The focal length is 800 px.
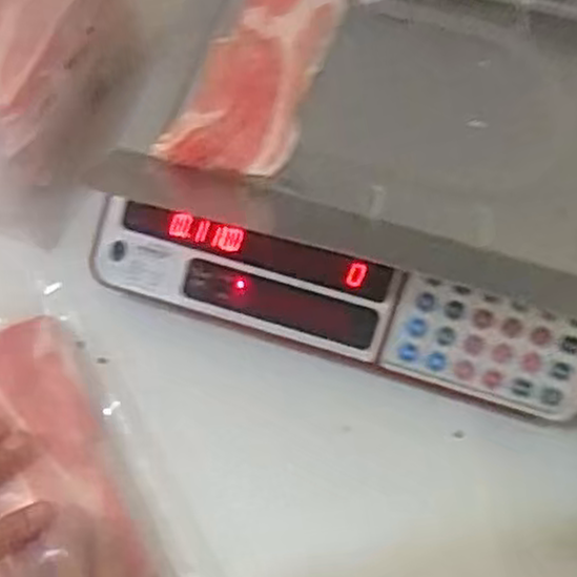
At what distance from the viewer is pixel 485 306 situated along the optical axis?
55.7 cm

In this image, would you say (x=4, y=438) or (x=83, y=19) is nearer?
(x=4, y=438)

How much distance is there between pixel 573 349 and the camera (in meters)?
0.557

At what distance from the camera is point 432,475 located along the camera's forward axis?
1.892 ft

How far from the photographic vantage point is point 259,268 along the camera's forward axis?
567mm

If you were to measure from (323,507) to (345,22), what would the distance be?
13.86 inches

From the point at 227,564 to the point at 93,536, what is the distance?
3.90 inches

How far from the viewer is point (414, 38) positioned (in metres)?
0.609

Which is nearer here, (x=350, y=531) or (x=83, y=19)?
(x=350, y=531)

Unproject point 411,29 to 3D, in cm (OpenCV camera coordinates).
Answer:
(8.7, -18.8, 61.5)

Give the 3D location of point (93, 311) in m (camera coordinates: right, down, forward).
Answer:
(-0.142, 0.017, 0.572)

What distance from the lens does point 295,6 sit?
0.617 metres

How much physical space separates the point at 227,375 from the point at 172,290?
73mm

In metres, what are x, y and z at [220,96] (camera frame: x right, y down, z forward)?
(-0.049, -0.135, 0.569)

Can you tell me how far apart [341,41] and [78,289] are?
0.864 feet

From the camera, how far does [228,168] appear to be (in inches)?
21.29

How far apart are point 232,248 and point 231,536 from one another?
19.6 cm

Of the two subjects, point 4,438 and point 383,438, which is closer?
point 4,438

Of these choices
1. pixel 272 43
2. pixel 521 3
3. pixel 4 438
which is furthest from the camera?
pixel 521 3

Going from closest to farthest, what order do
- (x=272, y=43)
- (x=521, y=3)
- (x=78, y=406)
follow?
(x=78, y=406), (x=272, y=43), (x=521, y=3)

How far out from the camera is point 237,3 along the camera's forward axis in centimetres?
61.8

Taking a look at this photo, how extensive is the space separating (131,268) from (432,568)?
29.0 cm

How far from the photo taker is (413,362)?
1.859 ft
